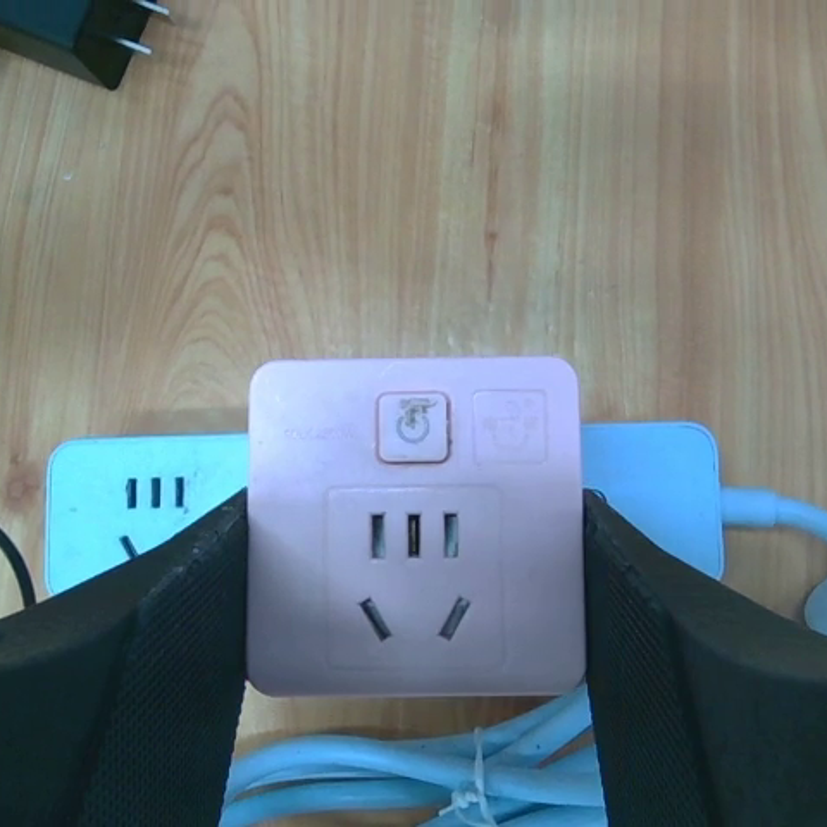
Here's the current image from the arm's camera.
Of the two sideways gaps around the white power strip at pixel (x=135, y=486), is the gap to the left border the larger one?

no

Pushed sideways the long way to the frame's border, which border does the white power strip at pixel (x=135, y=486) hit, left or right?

right

